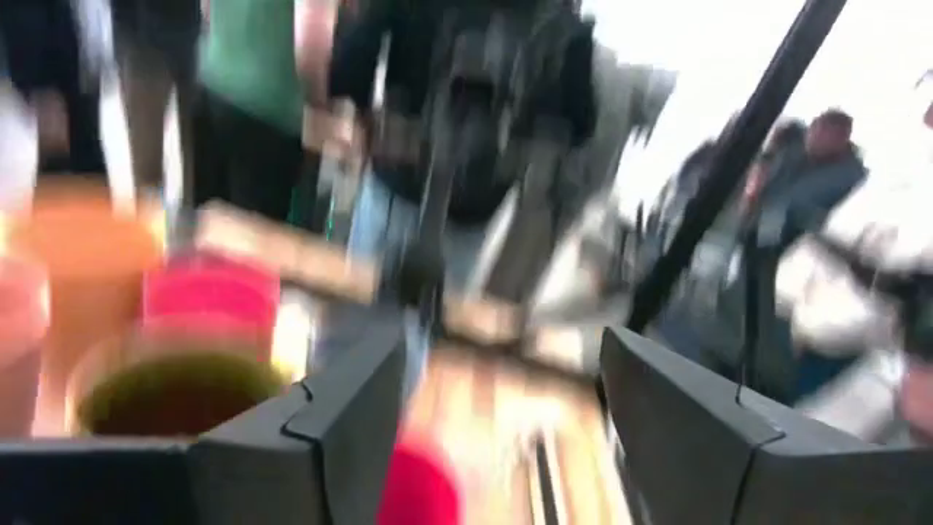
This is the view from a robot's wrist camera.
Image vertical correction to aim the fingers at the brown mug @ (177, 393) ... Down.
the brown mug @ (177, 393) L-R distance from jaws ... 179 mm to the left.
gripper advance needed to reach the brown mug @ (177, 393) ... 131 mm.
